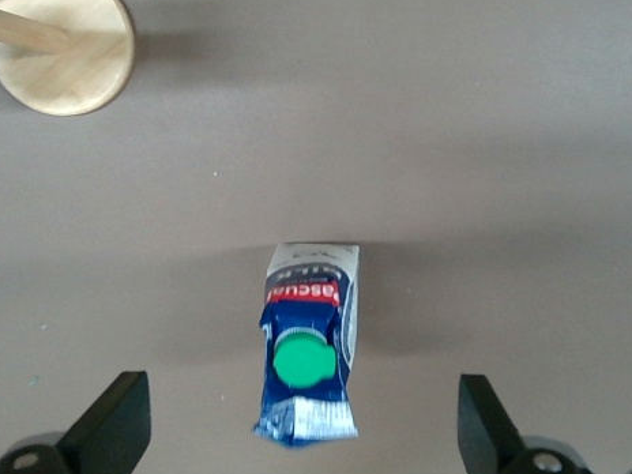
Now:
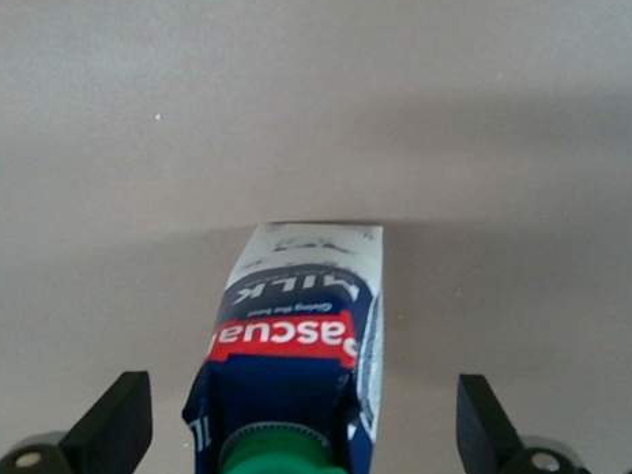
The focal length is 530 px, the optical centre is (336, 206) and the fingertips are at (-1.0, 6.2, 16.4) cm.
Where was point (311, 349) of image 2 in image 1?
[317, 297]
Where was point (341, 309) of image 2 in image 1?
[332, 280]
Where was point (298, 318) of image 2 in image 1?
[311, 284]
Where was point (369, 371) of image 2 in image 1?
[348, 327]
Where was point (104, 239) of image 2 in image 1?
[174, 253]
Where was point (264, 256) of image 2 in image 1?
[287, 259]
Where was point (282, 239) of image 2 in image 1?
[296, 251]
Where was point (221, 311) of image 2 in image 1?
[268, 285]
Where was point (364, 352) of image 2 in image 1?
[345, 312]
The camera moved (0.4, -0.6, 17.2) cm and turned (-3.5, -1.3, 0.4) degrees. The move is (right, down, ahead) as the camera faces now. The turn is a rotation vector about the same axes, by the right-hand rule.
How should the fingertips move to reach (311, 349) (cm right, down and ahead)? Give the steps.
In image 1: (317, 297)
Lens distortion: small
Corrected for the turn = (317, 297) rotated by (3.5, 1.3, -0.4) degrees = (330, 264)
Disparity in y = 264 - 349 = -85 px
Pixels from centre = 264 - 206 = 58 px
Depth = (focal length * move down - pixels from centre * move ahead) / disparity = (530 * (-0.6) - 58 * 17.2) / (-85) = (-318 - 997.6) / (-85) = -1315.6 / (-85) = 15.5 cm
Right of the camera = (x - centre x) * depth / focal length = (311 - 336) * 15.5 / 530 = -0.7 cm
Down from the camera = (y - centre y) * depth / focal length = (349 - 206) * 15.5 / 530 = 4.2 cm
Offset = (right, down, depth) - fingertips = (-0.7, 4.2, 15.5) - (-1.0, 6.2, 16.4) = (0.3, -2.0, -0.9) cm
If I closed now, would that point be between the fingertips? no
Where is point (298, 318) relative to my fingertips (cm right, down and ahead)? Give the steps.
In image 1: (311, 284)
Lens distortion: small
Corrected for the turn = (311, 284) rotated by (3.5, 1.3, -0.4) degrees = (324, 251)
Disparity in y = 251 - 318 = -67 px
Pixels from centre = 251 - 206 = 45 px
Depth = (focal length * move down - pixels from centre * move ahead) / disparity = (530 * (-0.6) - 45 * 17.2) / (-67) = (-318 - 774) / (-67) = -1092 / (-67) = 16.3 cm
Right of the camera = (x - centre x) * depth / focal length = (298 - 336) * 16.3 / 530 = -1.2 cm
Down from the camera = (y - centre y) * depth / focal length = (318 - 206) * 16.3 / 530 = 3.4 cm
Offset = (right, down, depth) - fingertips = (-1.2, 3.4, 16.3) - (-1.0, 6.2, 16.4) = (-0.2, -2.8, -0.1) cm
If I closed now, would that point be between the fingertips? no
